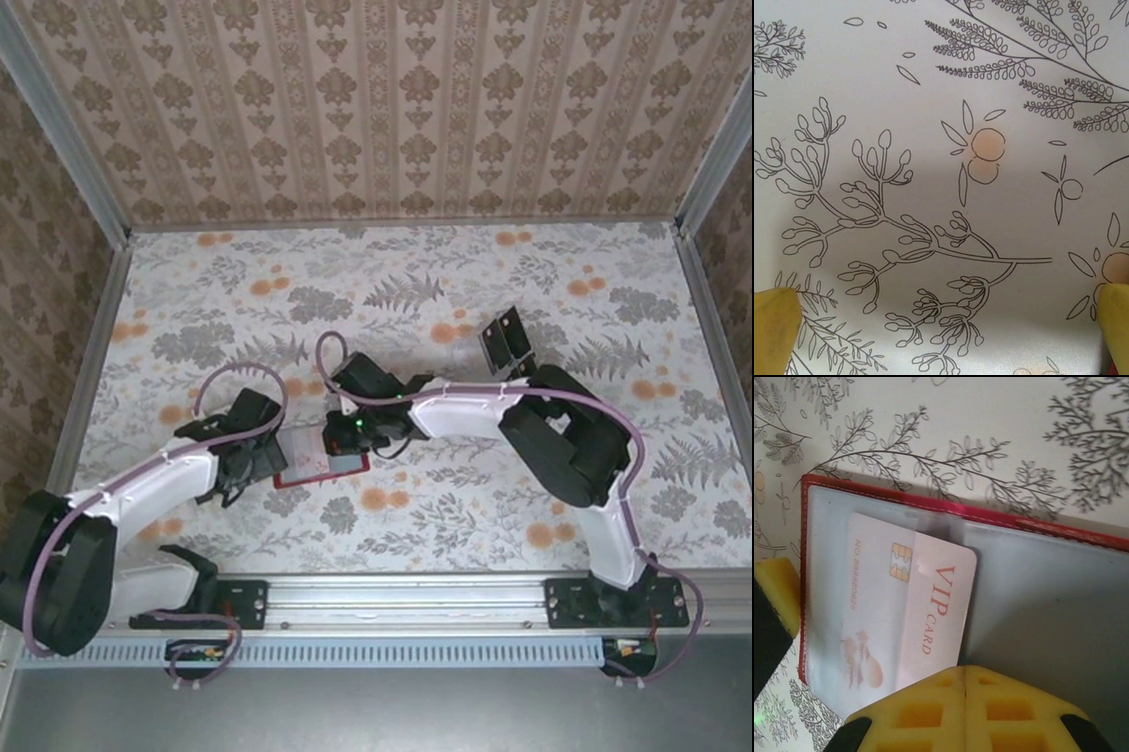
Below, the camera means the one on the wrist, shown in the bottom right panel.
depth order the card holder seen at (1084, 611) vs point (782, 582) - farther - point (782, 582)
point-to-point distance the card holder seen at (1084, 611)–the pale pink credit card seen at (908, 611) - 6.0 cm
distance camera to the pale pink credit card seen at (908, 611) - 11.0 cm
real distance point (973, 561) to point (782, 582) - 8.5 cm
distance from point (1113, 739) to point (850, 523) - 11.3 cm
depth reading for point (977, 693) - 7.2 cm
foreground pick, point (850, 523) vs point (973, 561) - point (973, 561)
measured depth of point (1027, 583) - 8.3 cm
